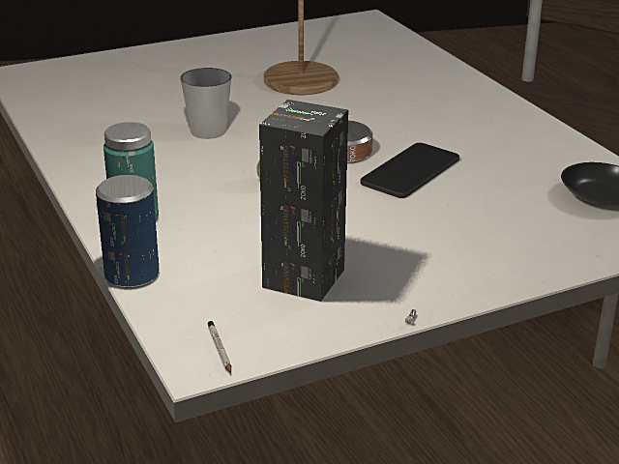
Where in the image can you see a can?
(128, 230)

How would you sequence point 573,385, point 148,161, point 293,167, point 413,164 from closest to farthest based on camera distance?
point 293,167 → point 148,161 → point 413,164 → point 573,385

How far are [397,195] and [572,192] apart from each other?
23.7 cm

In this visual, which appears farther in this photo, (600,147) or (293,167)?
(600,147)

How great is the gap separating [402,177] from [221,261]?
0.324 meters

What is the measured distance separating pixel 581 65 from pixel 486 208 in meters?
2.657

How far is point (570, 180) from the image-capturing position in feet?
4.920

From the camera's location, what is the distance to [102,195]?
1223mm

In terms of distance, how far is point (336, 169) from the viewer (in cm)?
120.8

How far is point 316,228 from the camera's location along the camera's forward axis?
120.6 cm

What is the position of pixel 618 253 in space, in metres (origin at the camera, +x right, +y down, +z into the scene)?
(0.390, 0.027, 1.352)

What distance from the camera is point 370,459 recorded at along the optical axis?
6.874ft

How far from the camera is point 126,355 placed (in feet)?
7.822

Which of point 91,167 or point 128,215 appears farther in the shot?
point 91,167

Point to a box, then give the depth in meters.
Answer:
(303, 197), 1.194 meters

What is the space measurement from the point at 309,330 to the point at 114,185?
0.925 feet

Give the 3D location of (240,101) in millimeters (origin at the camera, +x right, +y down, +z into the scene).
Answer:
(-114, -214, 1763)

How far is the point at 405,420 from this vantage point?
2.196m

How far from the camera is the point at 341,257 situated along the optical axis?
1294mm
